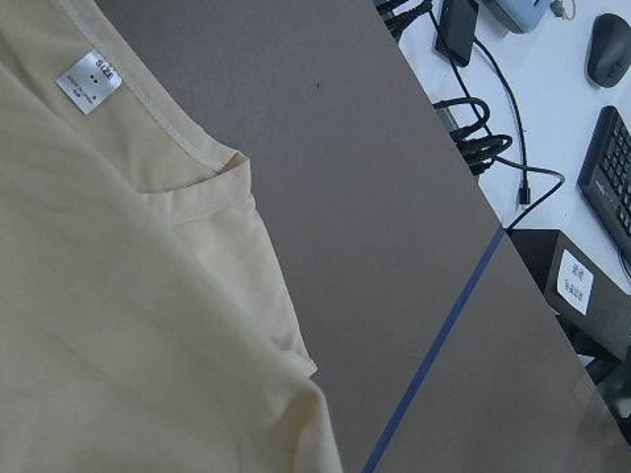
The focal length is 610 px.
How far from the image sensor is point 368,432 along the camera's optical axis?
0.42 metres

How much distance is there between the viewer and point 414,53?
59.8cm

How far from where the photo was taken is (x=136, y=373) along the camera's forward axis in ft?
0.78

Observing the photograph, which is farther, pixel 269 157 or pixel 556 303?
pixel 556 303

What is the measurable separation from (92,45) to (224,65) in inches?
2.94

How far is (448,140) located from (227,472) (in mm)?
324

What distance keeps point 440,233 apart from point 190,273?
28.2 centimetres

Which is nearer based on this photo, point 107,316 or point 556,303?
point 107,316

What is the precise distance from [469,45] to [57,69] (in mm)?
474

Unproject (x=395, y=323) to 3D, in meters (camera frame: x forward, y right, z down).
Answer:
(0.440, 0.057, 0.062)

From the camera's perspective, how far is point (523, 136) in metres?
0.74

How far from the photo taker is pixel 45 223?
0.23 meters

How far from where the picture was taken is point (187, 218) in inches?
12.78

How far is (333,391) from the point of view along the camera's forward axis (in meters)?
0.40

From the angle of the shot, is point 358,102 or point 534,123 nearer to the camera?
point 358,102

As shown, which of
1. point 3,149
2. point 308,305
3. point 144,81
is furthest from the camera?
point 308,305

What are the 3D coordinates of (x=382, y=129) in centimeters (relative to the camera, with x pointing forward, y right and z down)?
(42.5, 4.7, -7.4)

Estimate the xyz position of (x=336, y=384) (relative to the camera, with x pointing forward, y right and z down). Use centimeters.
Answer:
(40.3, 1.4, 9.7)

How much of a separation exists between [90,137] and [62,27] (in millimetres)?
52

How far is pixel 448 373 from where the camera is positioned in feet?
1.59

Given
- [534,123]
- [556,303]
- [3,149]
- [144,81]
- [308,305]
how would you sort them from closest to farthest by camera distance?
[3,149] < [144,81] < [308,305] < [556,303] < [534,123]

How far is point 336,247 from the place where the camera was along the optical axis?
1.310 ft
